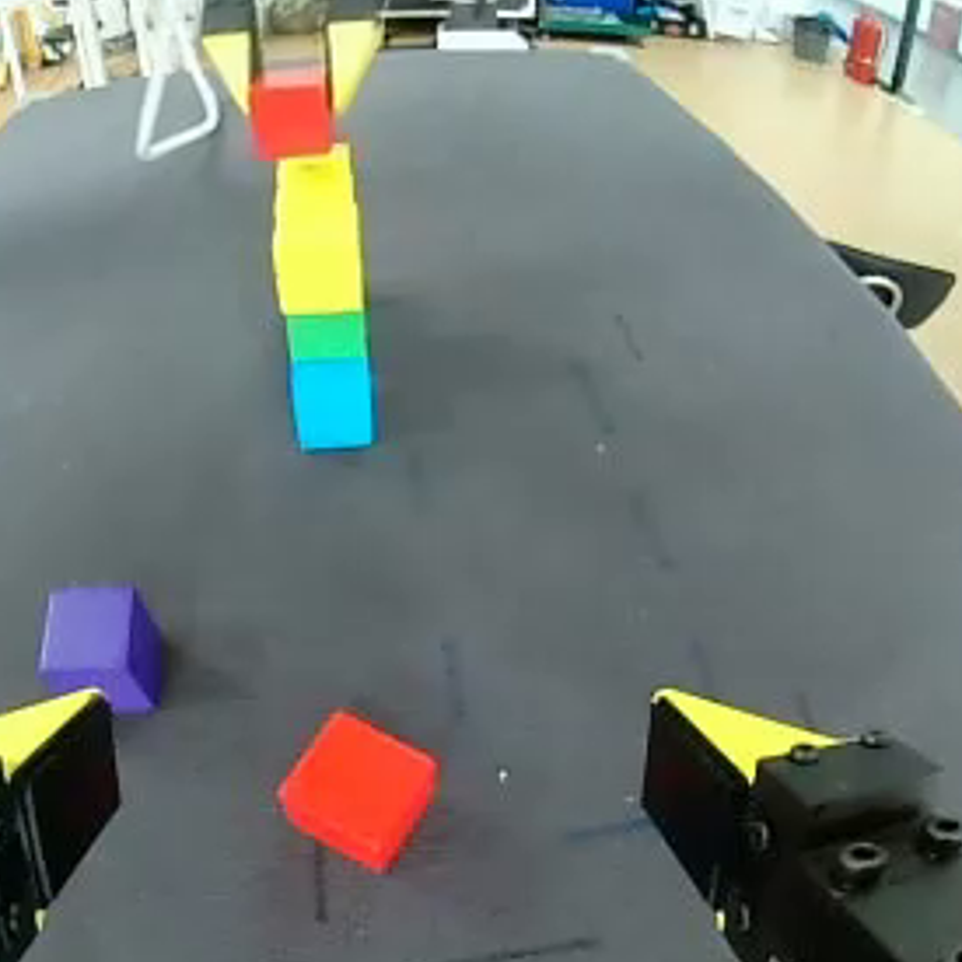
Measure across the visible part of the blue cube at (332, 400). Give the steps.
Actual size: about 3.4 cm
Edge pixels: (329, 362), (336, 446)
Apparent size = sqrt((336 - 329)^2 + (446 - 362)^2) = 84 px
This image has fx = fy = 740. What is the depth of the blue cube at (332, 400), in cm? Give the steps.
Depth = focal length * actual size / apparent size = 740 * 3.4 / 84 = 30.0 cm
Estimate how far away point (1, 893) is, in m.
0.07
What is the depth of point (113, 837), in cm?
18.6
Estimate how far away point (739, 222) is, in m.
0.44
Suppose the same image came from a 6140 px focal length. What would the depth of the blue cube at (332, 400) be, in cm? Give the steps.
Depth = focal length * actual size / apparent size = 6140 * 3.4 / 84 = 248.5 cm
